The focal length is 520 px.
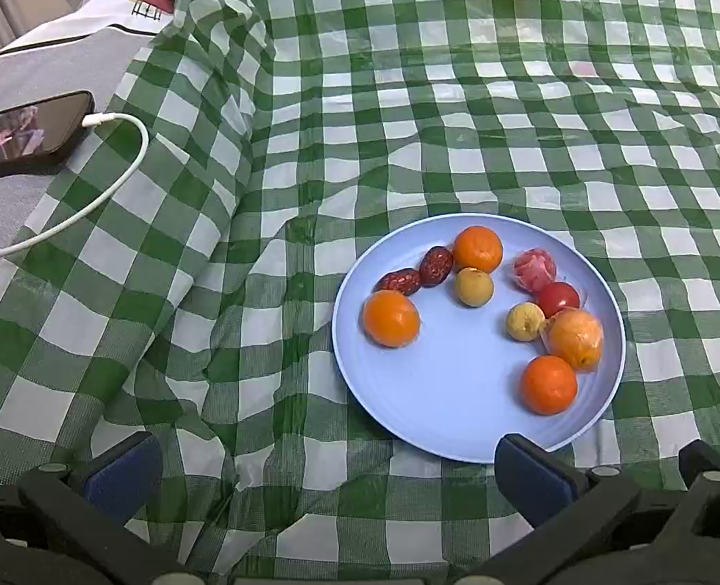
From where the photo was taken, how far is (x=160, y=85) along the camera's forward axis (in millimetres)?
376

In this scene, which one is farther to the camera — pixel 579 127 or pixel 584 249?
pixel 579 127

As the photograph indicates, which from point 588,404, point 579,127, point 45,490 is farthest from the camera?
point 579,127

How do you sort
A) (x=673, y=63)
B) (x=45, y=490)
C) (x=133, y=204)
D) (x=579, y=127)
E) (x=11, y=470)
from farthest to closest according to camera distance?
1. (x=673, y=63)
2. (x=579, y=127)
3. (x=133, y=204)
4. (x=11, y=470)
5. (x=45, y=490)

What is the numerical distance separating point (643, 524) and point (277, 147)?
482 millimetres

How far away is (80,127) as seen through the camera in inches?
11.21

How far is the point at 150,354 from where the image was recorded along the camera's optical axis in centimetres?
30.5

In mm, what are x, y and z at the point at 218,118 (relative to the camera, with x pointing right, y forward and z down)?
(-125, 431, -157)

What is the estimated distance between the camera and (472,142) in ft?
1.567

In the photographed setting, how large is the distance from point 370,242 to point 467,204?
0.288ft

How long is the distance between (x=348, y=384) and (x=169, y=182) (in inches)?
7.51

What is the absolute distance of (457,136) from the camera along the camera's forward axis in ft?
1.580

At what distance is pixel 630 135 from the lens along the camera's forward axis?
0.467 m

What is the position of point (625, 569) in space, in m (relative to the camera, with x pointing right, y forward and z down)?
(0.039, 0.058, 0.039)

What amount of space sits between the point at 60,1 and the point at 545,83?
0.846 metres

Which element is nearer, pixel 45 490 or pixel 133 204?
pixel 45 490

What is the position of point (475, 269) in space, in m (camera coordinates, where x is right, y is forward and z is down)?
(0.082, 0.356, -0.017)

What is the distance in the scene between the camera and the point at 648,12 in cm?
52.2

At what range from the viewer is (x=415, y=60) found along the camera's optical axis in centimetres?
57.4

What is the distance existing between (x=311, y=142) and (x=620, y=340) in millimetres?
342

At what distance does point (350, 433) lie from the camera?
11.92 inches

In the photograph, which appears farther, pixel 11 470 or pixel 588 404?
pixel 588 404

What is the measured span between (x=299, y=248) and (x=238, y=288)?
0.058 m
